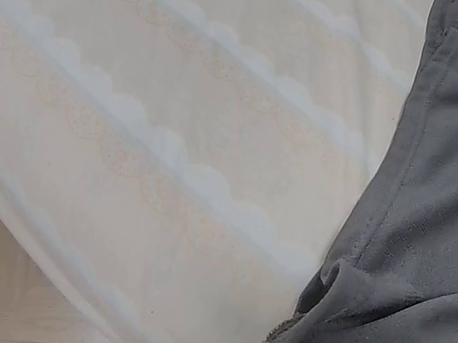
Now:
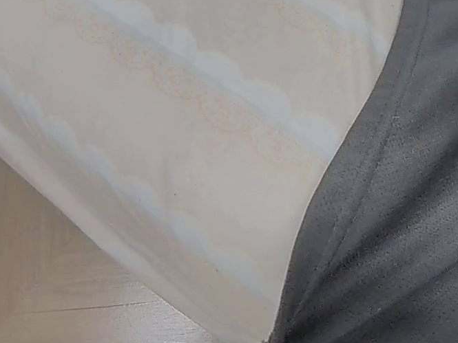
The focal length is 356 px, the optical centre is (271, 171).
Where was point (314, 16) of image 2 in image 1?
[311, 130]
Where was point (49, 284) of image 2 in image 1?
[20, 314]
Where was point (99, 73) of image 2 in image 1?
[86, 173]
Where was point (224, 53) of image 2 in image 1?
[215, 167]
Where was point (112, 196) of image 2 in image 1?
[90, 294]
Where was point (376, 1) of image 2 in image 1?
[376, 113]
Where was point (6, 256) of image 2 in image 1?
out of view
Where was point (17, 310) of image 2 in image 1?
out of view
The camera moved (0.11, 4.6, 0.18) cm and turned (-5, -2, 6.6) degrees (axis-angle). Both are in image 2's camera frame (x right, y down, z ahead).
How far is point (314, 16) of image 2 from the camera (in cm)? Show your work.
Match in image 1: (311, 130)
Lens distortion: too large to triangulate
Depth ≈ 19.5 cm
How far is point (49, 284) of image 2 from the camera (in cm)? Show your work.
Match in image 1: (20, 314)
Lens distortion: too large to triangulate
Depth ≈ 49.5 cm
